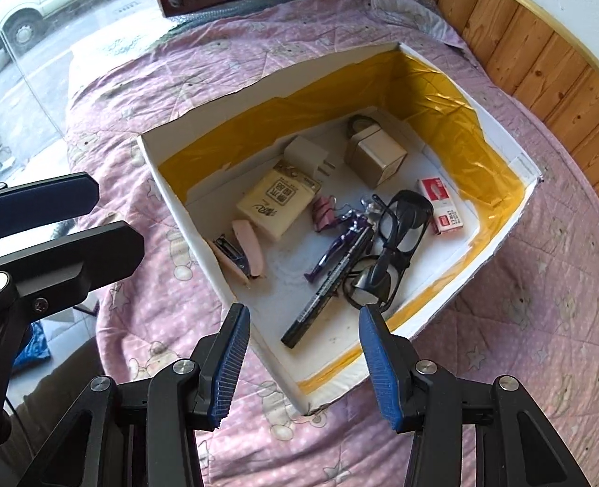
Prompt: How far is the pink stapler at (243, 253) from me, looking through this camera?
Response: Close to 26.7 cm.

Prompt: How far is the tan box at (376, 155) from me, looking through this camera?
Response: Close to 28.8 cm.

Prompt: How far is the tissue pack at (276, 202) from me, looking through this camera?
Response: Close to 28.1 cm.

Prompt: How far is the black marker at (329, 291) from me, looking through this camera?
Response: Close to 26.1 cm.

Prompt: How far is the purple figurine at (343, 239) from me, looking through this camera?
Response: Close to 28.6 cm.

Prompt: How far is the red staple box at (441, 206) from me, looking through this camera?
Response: Close to 30.9 cm.

